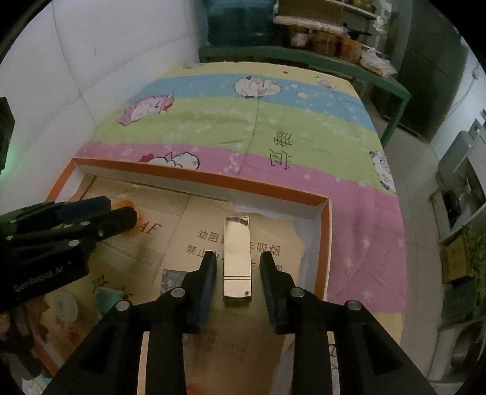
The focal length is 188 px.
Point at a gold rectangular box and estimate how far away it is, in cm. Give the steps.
Position in the image: (237, 258)
Edge pixels: (223, 259), (251, 259)
Size in the image = 251 - 223 = 28 px
Physical size: about 1.8 cm
Distance from the camera = focal length * physical size / size in the image = 188 * 1.8 / 28 = 12.1 cm
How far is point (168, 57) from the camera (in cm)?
38.8
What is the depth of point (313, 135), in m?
0.21
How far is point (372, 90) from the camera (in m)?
1.27
